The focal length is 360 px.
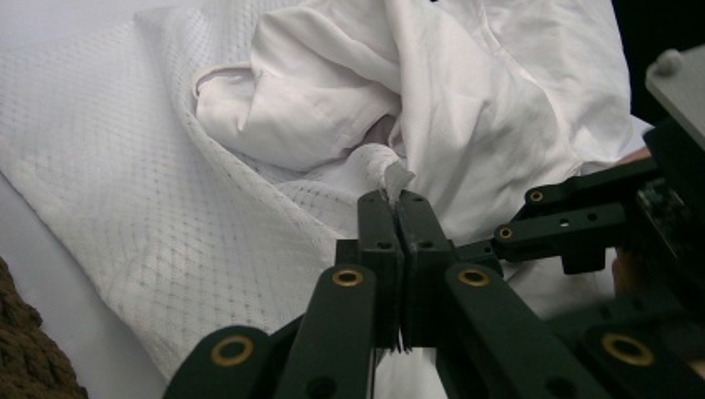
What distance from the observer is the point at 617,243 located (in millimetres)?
139

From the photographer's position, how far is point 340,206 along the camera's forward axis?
168 mm

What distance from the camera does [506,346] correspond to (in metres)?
0.05

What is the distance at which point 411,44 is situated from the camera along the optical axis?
0.14 m

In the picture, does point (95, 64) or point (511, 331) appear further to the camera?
point (95, 64)

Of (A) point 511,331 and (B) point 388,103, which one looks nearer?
(A) point 511,331

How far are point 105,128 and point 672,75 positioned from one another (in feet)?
0.86

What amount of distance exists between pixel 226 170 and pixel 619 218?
0.546 ft

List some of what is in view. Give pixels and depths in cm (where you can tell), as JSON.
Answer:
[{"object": "garment", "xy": [499, 107], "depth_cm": 16.2}, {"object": "mesh fabric", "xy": [398, 177]}]

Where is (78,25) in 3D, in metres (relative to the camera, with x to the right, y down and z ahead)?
(-0.207, -0.132, 0.271)

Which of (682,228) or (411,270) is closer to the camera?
(411,270)

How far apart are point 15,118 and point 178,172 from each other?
99 millimetres

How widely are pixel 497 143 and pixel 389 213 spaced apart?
0.09 meters

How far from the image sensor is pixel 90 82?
0.773 ft

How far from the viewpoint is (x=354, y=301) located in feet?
0.21

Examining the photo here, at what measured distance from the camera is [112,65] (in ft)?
0.82

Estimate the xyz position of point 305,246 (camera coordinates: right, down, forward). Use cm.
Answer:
(-2.1, 2.1, 15.9)

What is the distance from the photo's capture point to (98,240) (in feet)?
0.56
